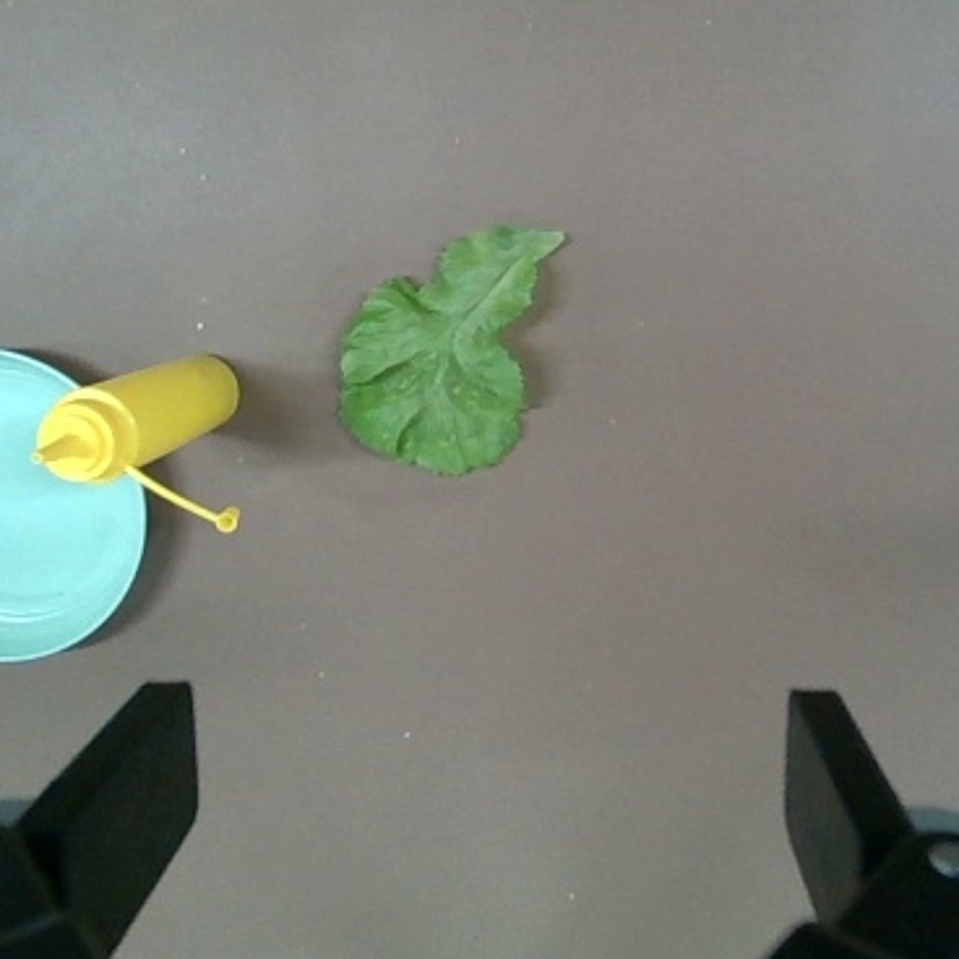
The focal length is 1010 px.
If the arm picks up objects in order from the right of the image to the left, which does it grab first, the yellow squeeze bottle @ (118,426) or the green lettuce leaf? The green lettuce leaf
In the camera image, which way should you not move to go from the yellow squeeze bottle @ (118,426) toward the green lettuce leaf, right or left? Left
